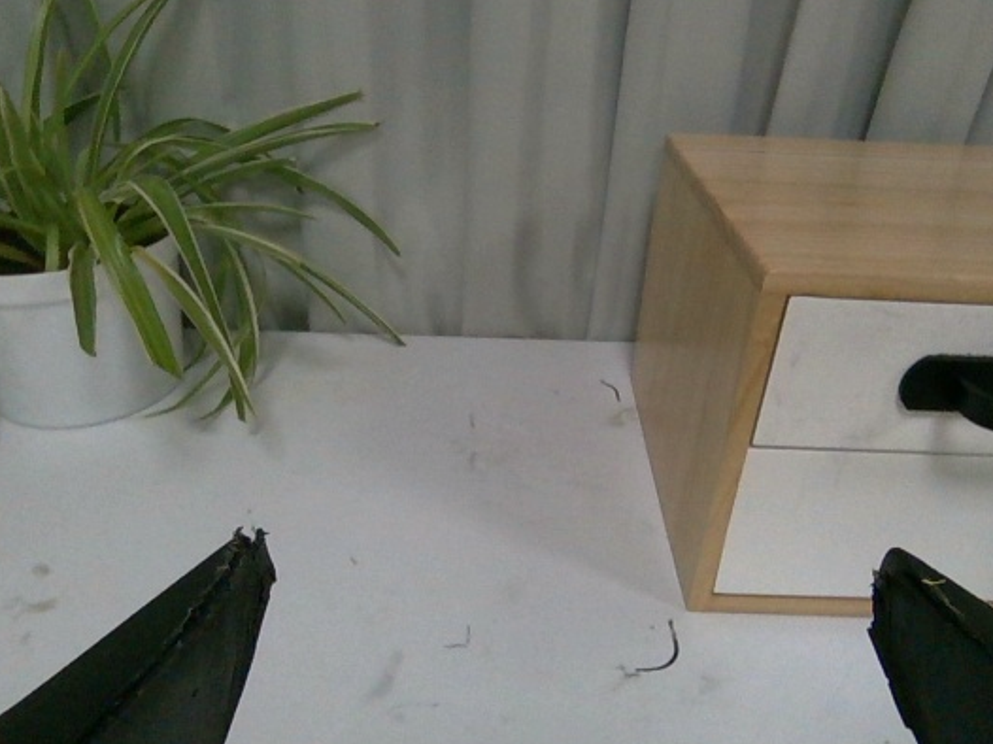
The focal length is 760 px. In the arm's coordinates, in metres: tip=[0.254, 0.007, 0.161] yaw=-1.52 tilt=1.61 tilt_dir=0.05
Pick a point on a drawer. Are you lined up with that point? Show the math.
Drawer: at (842, 374)
Going straight down, the gripper lands: below the image
Error right in the image ≈ 0.155 m
Error up in the image ≈ 0.226 m
Image right, in the arm's axes = (cos(yaw), sin(yaw)) = (cos(-1.52), sin(-1.52)) = (0.051, -0.999)
Image up, in the arm's axes = (-sin(yaw), cos(yaw)) = (0.999, 0.051)
Move = error right × image right + error up × image up = 0.155 × (0.051, -0.999) + 0.226 × (0.999, 0.051) = (0.234, -0.143) m
Goal = tip + move = (0.254, 0.007) + (0.234, -0.143) = (0.488, -0.136) m
Length of the move = √(0.234² + (-0.143)²) = 0.274 m
Lined up (within 0.02 m)? 0.274 ≥ 0.02, so no
